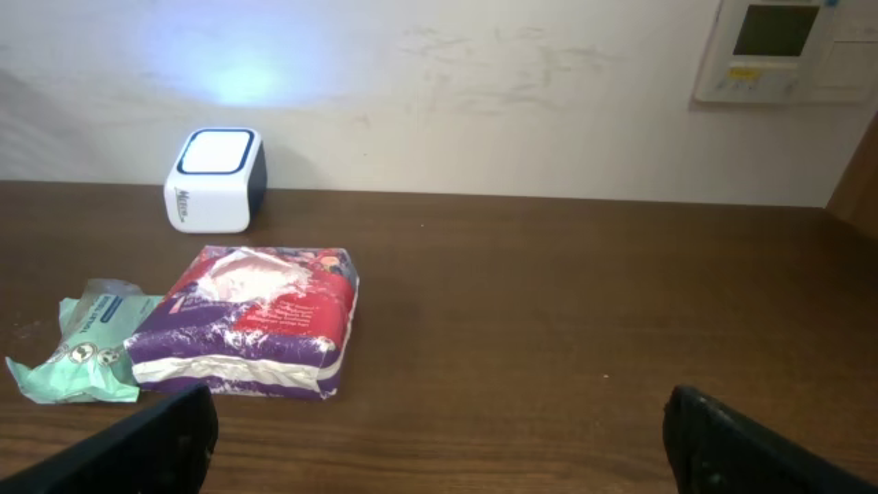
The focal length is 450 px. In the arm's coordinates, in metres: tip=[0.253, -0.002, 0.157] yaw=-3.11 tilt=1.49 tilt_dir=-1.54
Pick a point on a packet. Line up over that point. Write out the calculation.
Packet: at (84, 375)
Where the gripper would land: below the picture
Error right in the picture ≈ -0.216 m
Error up in the picture ≈ 0.132 m
Picture right, in the arm's axes = (cos(yaw), sin(yaw)) = (cos(-3.11), sin(-3.11)) = (-1.000, -0.032)
Picture up, in the arm's axes = (-sin(yaw), cos(yaw)) = (0.032, -1.000)
Move = error right × picture right + error up × picture up = -0.216 × (-1.000, -0.032) + 0.132 × (0.032, -1.000) = (0.220, -0.125) m
Goal = tip + move = (0.253, -0.002) + (0.220, -0.125) = (0.473, -0.127) m
Distance to move = √(0.220² + (-0.125)²) = 0.253 m
Lined up to begin with (within 0.02 m)? 0.253 ≥ 0.02, so no
